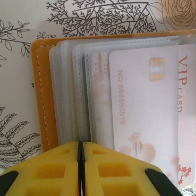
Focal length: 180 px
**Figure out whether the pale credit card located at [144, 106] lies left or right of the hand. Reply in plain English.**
To center on the pale credit card located at [144, 106], the arm must translate right.

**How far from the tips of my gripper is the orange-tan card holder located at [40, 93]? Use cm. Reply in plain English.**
The distance separating the orange-tan card holder located at [40, 93] from the fingertips is 3.7 cm.

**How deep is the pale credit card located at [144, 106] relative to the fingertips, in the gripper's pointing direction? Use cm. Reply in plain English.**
Projected onto the approach axis, the distance from the fingertips to the pale credit card located at [144, 106] comes to 0.9 cm.

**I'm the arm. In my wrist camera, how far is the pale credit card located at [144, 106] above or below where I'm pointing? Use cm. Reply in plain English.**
Aligning the fingers with the pale credit card located at [144, 106], as seen in the wrist camera, takes a vertical move of 2.0 cm up.

